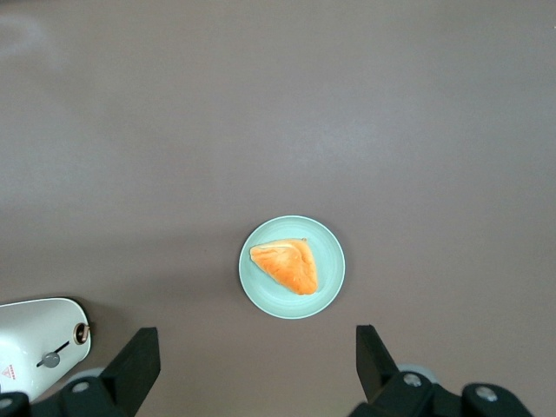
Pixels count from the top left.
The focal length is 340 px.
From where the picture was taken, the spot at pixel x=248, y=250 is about 63.7 centimetres away.
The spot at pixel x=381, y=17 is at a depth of 61.0 centimetres.
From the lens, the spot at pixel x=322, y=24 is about 61.1 centimetres away.
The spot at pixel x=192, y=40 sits 61.4 centimetres from the camera.
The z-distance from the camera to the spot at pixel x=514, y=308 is 66.2 centimetres.
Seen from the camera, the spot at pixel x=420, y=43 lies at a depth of 61.4 centimetres.
